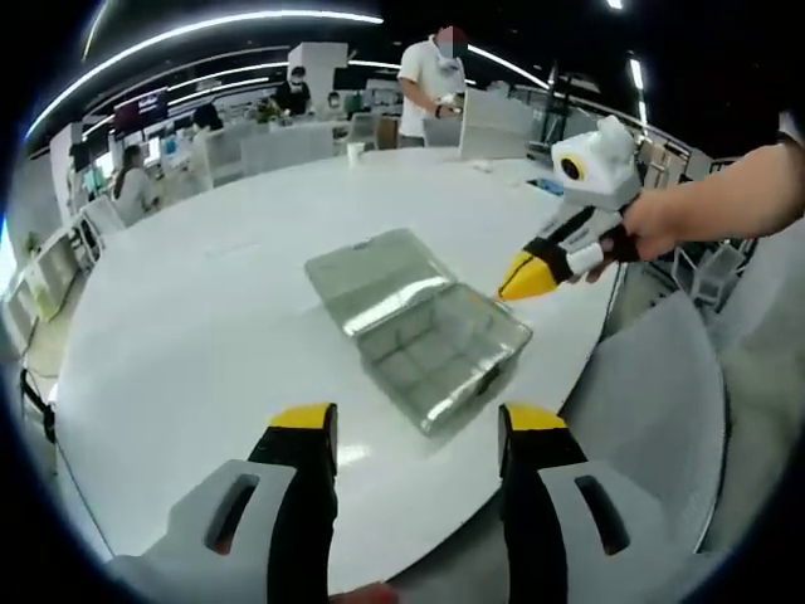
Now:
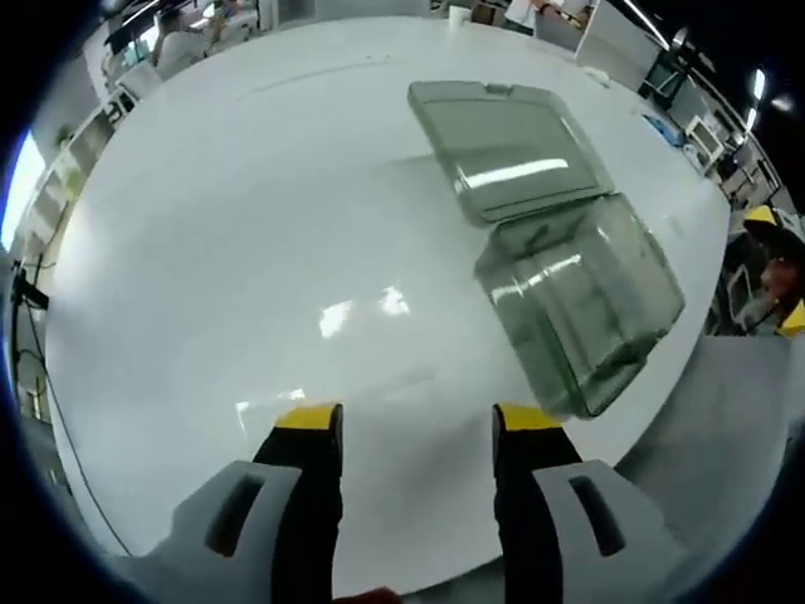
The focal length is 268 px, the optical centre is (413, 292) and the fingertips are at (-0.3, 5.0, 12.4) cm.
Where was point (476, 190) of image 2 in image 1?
[349, 320]
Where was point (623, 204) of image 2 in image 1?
[464, 288]
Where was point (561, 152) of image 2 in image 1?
[413, 270]
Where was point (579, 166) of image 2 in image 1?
[428, 274]
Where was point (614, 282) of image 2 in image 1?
[469, 342]
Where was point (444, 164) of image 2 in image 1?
[328, 310]
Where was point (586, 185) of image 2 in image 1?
[433, 287]
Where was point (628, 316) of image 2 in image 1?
[484, 361]
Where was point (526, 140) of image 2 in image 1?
[385, 272]
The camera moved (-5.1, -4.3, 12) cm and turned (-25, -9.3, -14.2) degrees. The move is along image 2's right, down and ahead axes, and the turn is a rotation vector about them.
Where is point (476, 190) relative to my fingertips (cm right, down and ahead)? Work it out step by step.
Same point in image 1: (349, 320)
Lens distortion: too large to triangulate
Depth ≈ 15.1 cm
Right of the camera ≈ 3.8 cm
Down from the camera ≈ -6.2 cm
From the fingertips = (right, down, depth) − fingertips = (3.8, -6.2, 15.1) − (-0.3, 5.0, 12.4) = (4.1, -11.2, 2.7) cm
Between the fingers? no
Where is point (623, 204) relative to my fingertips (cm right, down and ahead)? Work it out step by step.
Same point in image 1: (464, 288)
Lens distortion: too large to triangulate
Depth ≈ 17.1 cm
Right of the camera ≈ 18.3 cm
Down from the camera ≈ -7.7 cm
From the fingertips = (right, down, depth) − fingertips = (18.3, -7.7, 17.1) − (-0.3, 5.0, 12.4) = (18.6, -12.7, 4.7) cm
Between the fingers? no
